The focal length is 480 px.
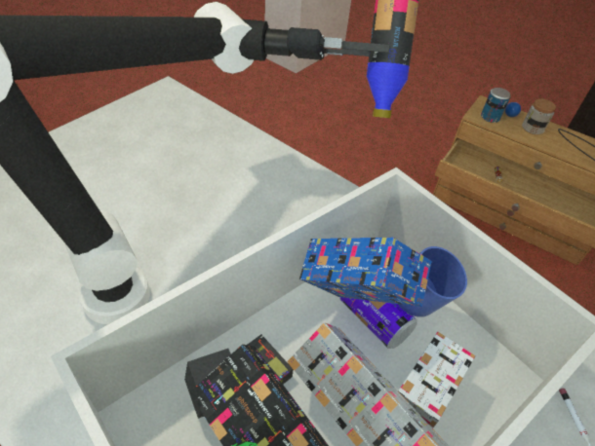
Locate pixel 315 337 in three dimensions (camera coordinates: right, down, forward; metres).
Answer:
(0.025, 0.157, 0.658)

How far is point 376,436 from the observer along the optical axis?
0.590 metres

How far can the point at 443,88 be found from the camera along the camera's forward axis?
2735 mm

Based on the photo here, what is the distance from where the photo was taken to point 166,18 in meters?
0.670

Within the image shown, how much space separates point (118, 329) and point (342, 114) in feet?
6.780

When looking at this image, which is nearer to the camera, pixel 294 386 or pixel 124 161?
pixel 294 386

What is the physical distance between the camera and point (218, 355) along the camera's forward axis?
66.4 centimetres

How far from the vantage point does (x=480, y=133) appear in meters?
1.789

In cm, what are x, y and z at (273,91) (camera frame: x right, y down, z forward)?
(-12.9, -71.7, 258.8)

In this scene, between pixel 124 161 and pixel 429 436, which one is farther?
pixel 124 161

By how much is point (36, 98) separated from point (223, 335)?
2.149m

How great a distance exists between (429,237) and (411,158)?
1517 mm

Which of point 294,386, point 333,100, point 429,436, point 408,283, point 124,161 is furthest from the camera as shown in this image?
point 333,100

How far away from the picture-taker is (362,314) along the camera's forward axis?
78.1 centimetres

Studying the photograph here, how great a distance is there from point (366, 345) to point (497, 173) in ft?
4.195

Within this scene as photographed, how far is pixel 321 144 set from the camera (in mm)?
2303

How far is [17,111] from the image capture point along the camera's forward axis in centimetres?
49.7
